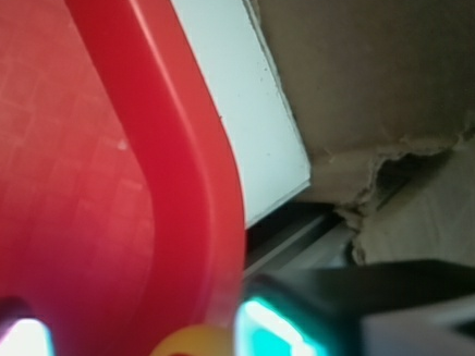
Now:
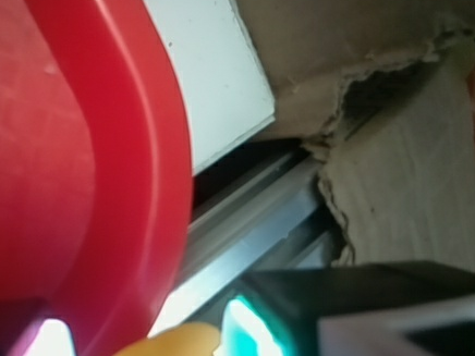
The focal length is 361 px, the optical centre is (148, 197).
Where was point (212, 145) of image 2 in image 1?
[255, 207]
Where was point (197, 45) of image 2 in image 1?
[244, 118]
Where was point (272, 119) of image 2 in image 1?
[308, 184]
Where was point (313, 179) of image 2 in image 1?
[347, 246]
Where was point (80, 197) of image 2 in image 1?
[139, 259]
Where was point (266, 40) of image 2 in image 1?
[306, 114]
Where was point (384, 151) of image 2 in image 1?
[412, 222]
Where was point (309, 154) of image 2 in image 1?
[343, 219]
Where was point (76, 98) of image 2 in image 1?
[142, 171]
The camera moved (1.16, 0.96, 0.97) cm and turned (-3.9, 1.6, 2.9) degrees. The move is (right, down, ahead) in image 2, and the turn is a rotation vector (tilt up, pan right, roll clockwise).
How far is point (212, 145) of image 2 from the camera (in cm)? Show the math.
Same point in image 1: (255, 207)
Lens distortion: small
Without the rotation = (255, 207) rotated by (3.9, -1.6, -2.9) degrees = (244, 177)
Parallax in x = 244 − 212 = 32 px
Pixels from centre = 244 − 148 = 96 px
Depth = (focal length × move right − pixels from centre × move ahead) / parallax = (361 × 1.16 − 96 × 0.97) / 32 = (418.76 − 93.12) / 32 = 325.64 / 32 = 10.2 cm
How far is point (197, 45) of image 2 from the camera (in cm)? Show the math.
Same point in image 1: (244, 118)
Lens distortion: small
Without the rotation = (244, 118) rotated by (3.9, -1.6, -2.9) degrees = (230, 88)
Parallax in y = 88 − 45 = 43 px
Pixels from centre = 88 − 197 = -109 px
Depth = (focal length × move down − pixels from centre × move ahead) / parallax = (361 × 0.96 − (-109) × 0.97) / 43 = (346.56 − (-105.73)) / 43 = 452.29 / 43 = 10.5 cm
